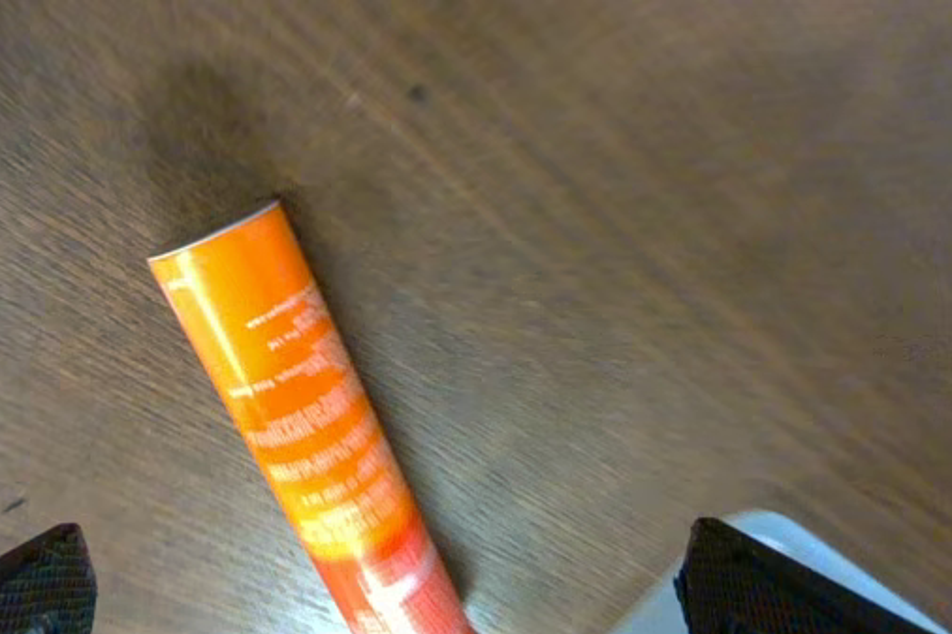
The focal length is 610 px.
the orange tube at <234, 279> from fingertips, gripper axes: Left 2.9 centimeters / up 3.2 centimeters / forward 3.7 centimeters.
